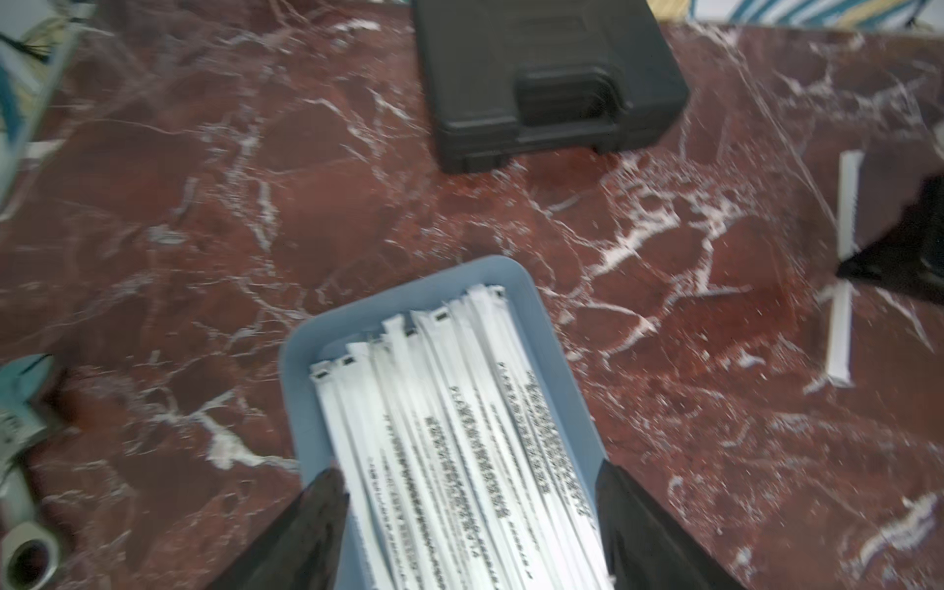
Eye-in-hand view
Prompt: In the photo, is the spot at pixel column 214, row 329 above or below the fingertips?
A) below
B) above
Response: B

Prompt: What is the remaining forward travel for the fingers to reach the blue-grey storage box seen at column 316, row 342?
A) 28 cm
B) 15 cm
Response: B

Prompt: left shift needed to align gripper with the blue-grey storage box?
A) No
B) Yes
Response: B

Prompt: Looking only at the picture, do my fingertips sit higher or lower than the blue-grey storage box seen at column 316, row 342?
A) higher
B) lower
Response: B

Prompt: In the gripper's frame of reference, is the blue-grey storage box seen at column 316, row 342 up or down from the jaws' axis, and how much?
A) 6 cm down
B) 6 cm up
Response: A

